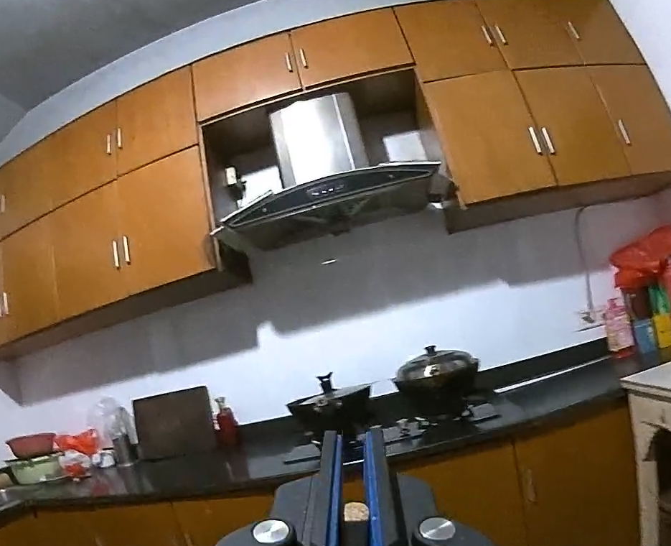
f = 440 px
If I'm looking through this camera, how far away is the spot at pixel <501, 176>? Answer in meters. 1.51 m.
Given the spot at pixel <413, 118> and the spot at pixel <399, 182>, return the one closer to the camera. The spot at pixel <399, 182>.
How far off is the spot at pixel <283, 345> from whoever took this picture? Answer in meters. 1.90 m.
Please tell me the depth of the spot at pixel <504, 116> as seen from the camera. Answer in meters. 1.55 m.
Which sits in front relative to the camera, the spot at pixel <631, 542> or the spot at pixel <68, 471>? The spot at pixel <631, 542>.
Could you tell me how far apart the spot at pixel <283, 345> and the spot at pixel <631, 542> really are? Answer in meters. 1.61 m.
